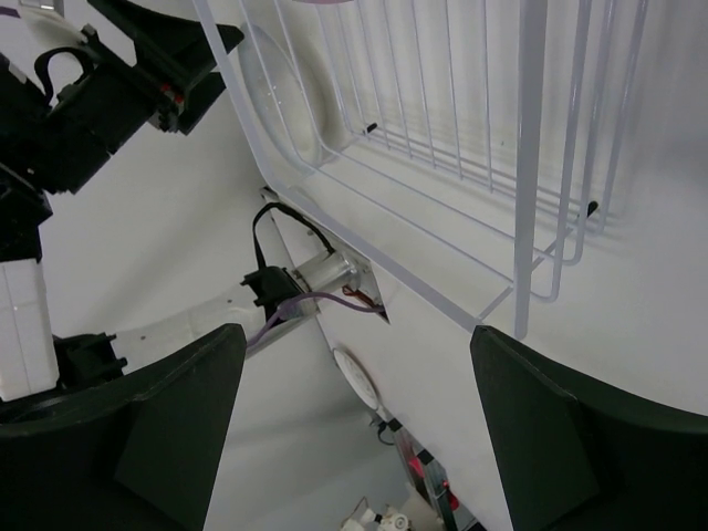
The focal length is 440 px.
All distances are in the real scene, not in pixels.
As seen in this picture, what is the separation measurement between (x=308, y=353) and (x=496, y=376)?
46.84 inches

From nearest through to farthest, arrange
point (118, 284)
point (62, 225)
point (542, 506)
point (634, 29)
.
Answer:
point (542, 506) < point (634, 29) < point (62, 225) < point (118, 284)

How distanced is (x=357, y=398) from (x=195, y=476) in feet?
4.709

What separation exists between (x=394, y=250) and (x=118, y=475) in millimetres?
482

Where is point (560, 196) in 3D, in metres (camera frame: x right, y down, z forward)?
(0.130, -0.049, 0.283)

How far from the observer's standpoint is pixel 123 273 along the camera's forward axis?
893 mm

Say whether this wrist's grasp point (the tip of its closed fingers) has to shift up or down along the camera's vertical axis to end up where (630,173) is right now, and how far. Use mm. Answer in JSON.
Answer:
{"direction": "up", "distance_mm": 76}

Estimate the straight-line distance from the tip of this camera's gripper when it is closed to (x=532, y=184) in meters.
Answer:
0.088

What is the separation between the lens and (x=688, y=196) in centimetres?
22.1

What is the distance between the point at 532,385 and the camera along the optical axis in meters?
0.096

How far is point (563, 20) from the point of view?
0.227 metres

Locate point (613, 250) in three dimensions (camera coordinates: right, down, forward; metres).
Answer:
(0.161, -0.013, 0.276)

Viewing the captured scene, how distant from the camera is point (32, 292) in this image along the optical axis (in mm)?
376

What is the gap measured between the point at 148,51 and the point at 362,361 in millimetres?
781

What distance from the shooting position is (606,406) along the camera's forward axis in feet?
0.256

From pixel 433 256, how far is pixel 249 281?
29.2 centimetres

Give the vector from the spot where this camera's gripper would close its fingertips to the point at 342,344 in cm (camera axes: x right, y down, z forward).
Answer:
(-4.6, 16.1, 93.3)

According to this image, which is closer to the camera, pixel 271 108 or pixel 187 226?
pixel 271 108

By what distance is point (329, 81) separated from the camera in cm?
45.6

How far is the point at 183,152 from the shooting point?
33.66 inches

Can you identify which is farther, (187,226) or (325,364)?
(325,364)

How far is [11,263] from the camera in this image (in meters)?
0.357

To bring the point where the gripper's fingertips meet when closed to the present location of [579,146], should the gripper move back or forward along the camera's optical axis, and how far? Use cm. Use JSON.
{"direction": "forward", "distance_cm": 11.1}

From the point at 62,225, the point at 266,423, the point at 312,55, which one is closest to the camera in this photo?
the point at 312,55

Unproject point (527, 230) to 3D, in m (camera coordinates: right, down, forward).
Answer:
(0.067, -0.016, 0.177)

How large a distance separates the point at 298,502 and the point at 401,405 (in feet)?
2.895
